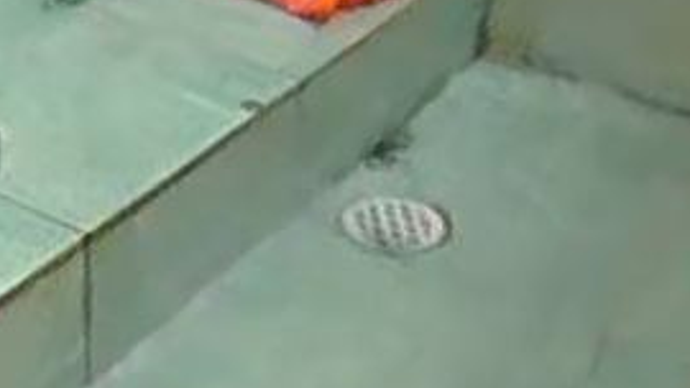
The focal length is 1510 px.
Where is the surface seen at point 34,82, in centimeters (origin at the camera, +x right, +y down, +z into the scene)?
(-27.8, -9.9, 133.5)

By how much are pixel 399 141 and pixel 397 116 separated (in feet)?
0.076

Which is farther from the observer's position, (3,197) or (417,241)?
(417,241)

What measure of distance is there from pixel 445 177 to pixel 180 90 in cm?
25.1

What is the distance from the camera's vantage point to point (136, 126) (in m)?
1.320

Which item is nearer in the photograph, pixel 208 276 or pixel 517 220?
pixel 208 276

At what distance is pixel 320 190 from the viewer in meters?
1.261

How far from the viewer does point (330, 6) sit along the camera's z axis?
1301mm

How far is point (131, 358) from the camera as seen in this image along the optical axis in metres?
1.130

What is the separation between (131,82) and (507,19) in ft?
1.198

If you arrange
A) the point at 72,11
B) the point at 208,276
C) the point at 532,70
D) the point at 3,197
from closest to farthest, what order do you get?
the point at 3,197, the point at 208,276, the point at 72,11, the point at 532,70

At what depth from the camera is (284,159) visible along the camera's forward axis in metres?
1.223

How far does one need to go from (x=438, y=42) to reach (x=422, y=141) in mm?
91

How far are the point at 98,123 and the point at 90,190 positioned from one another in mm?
74

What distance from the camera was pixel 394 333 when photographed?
1.335m

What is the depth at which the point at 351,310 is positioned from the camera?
1307 millimetres

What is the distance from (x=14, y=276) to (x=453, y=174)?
47.3 cm

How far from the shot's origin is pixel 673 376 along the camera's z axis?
1.174 m

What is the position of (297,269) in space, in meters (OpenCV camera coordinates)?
(-0.039, 0.062, 1.250)

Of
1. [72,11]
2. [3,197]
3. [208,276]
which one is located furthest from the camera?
[72,11]

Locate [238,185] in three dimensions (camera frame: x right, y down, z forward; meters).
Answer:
(-0.083, -0.007, 1.187)

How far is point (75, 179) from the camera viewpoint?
53.75 inches

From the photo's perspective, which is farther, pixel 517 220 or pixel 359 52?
pixel 517 220
